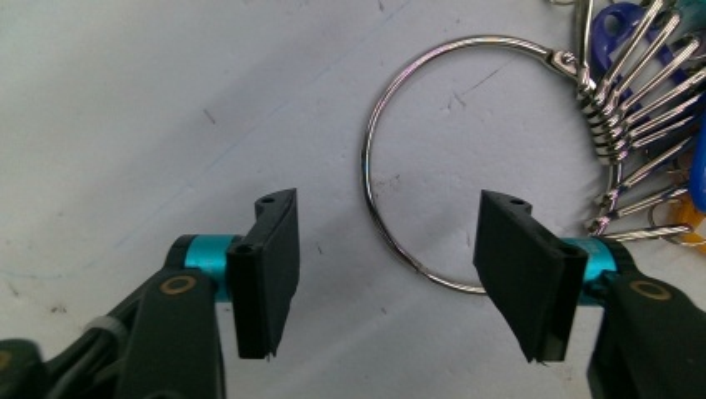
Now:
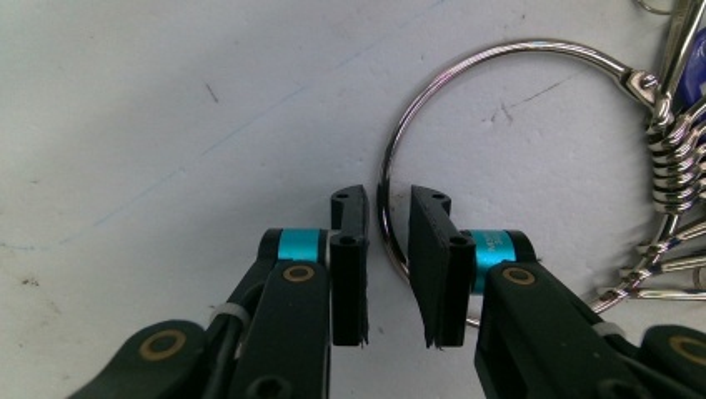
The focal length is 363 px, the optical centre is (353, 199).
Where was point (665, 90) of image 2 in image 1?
[582, 62]
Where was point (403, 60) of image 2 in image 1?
[366, 68]
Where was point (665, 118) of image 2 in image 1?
[588, 85]
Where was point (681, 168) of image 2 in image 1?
[611, 124]
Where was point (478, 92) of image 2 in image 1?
[432, 85]
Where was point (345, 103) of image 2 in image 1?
[323, 110]
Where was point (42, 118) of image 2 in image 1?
[65, 157]
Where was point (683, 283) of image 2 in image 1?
[640, 223]
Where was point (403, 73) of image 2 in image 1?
[368, 79]
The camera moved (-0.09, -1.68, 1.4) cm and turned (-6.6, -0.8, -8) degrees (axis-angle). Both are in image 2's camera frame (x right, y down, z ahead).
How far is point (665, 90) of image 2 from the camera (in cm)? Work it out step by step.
Match in image 1: (582, 62)
Lens distortion: small
Without the rotation = (582, 62) rotated by (6.6, 0.8, 8) degrees = (621, 47)
Parallax in x = 621 - 665 = -44 px
Pixels from centre = 621 - 353 = 268 px
Depth = (focal length * move right - pixels from centre * move ahead) / parallax = (363 * (-0.09) - 268 * 1.4) / (-44) = (-32.67 - 375.2) / (-44) = -407.87 / (-44) = 9.3 cm
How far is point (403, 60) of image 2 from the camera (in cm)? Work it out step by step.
Match in image 1: (366, 68)
Lens distortion: small
Without the rotation = (366, 68) rotated by (6.6, 0.8, 8) degrees = (394, 22)
Parallax in y = 22 - 60 = -38 px
Pixels from centre = 22 - 199 = -177 px
Depth = (focal length * move down - pixels from centre * move ahead) / parallax = (363 * (-1.68) - (-177) * 1.4) / (-38) = (-609.84 - (-247.8)) / (-38) = -362.04 / (-38) = 9.5 cm
